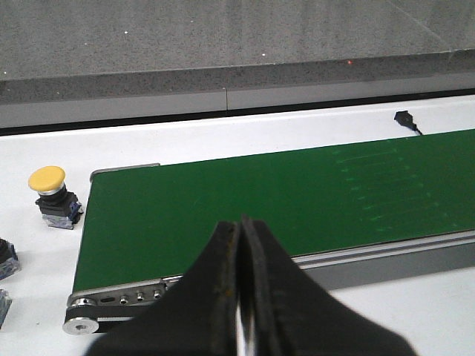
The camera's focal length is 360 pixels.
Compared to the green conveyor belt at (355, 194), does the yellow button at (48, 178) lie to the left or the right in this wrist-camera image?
left
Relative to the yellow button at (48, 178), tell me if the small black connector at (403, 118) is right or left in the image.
right
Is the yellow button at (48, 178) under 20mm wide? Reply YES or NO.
NO
